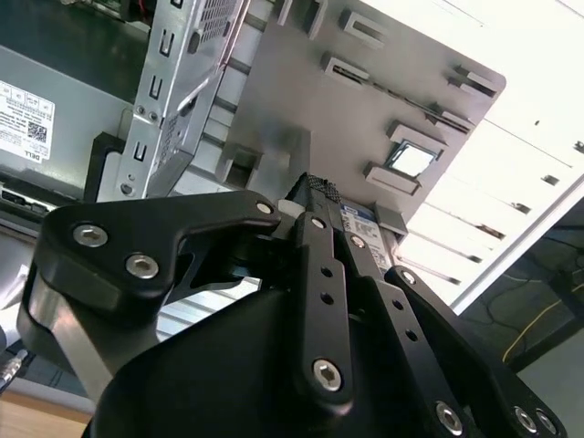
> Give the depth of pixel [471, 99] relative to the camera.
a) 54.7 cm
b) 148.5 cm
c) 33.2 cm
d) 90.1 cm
c
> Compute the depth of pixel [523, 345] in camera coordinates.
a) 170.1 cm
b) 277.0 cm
a
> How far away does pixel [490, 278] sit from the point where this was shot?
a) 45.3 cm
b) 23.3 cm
a
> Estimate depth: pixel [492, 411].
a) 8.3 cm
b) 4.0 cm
a
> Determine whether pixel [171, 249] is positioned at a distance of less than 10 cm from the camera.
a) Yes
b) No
a
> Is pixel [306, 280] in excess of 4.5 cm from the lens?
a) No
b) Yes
b
